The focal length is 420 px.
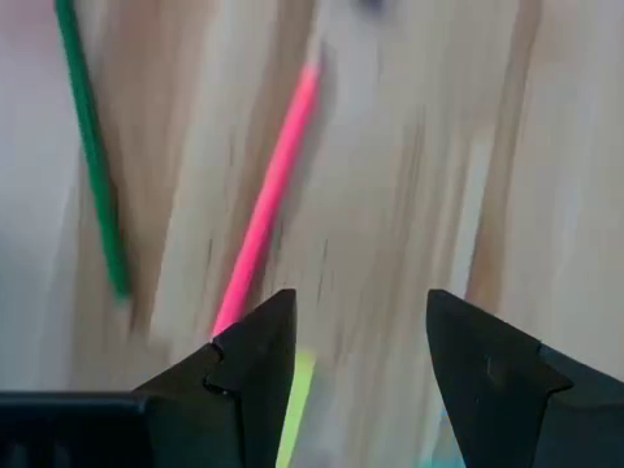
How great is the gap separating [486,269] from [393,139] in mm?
71

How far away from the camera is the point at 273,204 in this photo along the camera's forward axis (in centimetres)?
18.2

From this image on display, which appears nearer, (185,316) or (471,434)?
(471,434)

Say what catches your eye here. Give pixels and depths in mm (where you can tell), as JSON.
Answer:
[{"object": "yellow eraser", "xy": [295, 403]}, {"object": "green pencil", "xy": [94, 156], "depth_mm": 181}, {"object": "pink pencil", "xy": [269, 195], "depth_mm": 181}]

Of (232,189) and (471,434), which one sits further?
(232,189)

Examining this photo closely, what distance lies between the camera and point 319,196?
0.18 meters

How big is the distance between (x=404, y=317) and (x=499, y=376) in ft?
0.38

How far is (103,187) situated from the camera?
182 millimetres

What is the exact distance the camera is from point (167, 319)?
0.18 metres

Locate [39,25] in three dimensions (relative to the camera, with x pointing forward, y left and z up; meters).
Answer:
(0.185, 0.117, 0.090)

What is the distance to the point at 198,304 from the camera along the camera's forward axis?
7.24 inches

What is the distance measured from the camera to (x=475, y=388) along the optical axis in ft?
0.26

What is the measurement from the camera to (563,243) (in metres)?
0.18

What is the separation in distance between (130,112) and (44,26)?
52mm

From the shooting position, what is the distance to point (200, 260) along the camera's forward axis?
18.4cm

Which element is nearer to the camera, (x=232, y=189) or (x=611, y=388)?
(x=611, y=388)

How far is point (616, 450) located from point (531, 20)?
0.644 feet

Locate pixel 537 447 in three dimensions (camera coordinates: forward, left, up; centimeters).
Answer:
(6.0, -3.3, -3.2)
